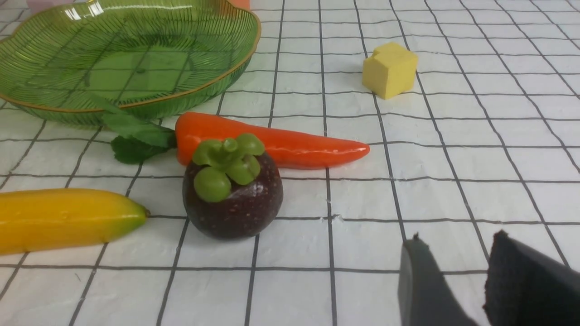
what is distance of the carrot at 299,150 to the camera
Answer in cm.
About 31.7 cm.
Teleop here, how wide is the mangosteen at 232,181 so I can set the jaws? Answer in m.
Something like 0.062 m.
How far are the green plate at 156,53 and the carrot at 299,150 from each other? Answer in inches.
About 9.9 in.
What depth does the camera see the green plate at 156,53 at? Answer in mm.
Depth: 468 mm.
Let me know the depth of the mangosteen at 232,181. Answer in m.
0.246 m.
